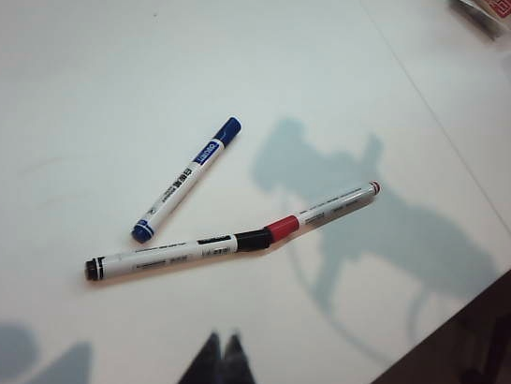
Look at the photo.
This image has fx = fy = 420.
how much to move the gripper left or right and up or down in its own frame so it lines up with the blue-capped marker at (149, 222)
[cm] Left 8.0cm / down 10.4cm.
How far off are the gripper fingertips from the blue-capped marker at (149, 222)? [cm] Approx. 24.0cm.
